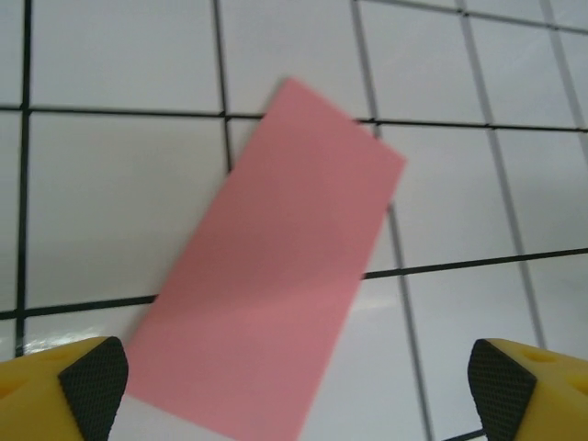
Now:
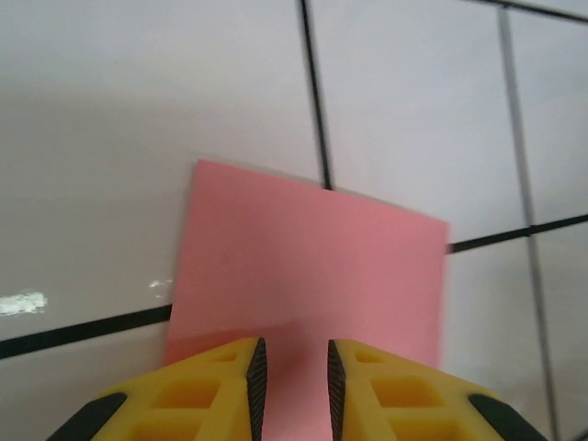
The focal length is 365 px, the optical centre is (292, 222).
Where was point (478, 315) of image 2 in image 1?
[456, 161]
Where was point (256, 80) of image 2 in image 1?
[336, 39]
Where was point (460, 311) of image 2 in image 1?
[445, 156]
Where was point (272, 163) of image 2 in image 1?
[343, 71]
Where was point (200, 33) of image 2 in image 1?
[314, 21]
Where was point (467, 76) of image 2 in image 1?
[443, 46]
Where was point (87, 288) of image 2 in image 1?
[274, 103]
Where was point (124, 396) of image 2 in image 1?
on the gripper
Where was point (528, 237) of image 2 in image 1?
[489, 130]
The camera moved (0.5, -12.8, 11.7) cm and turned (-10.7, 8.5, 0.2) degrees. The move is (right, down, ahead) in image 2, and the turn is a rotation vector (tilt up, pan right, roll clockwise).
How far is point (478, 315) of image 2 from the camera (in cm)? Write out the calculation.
In image 1: (456, 161)
Lens distortion: small
Corrected for the turn = (456, 161) rotated by (10.7, -8.5, -0.2) degrees = (400, 93)
Parallax in y = 93 - 315 = -222 px
Pixels from centre = 93 - 222 = -129 px
Depth = (focal length * move down - pixels from centre * move ahead) / parallax = (365 * (-12.8) - (-129) * 11.7) / (-222) = (-4672 - (-1509.3)) / (-222) = -3162.7 / (-222) = 14.2 cm
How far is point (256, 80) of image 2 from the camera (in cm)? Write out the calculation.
In image 1: (336, 39)
Lens distortion: small
Corrected for the turn = (336, 39) rotated by (10.7, -8.5, -0.2) degrees = (283, -55)
Parallax in y = -55 - 80 = -135 px
Pixels from centre = -55 - 222 = -277 px
Depth = (focal length * move down - pixels from centre * move ahead) / parallax = (365 * (-12.8) - (-277) * 11.7) / (-135) = (-4672 - (-3240.9)) / (-135) = -1431.1 / (-135) = 10.6 cm
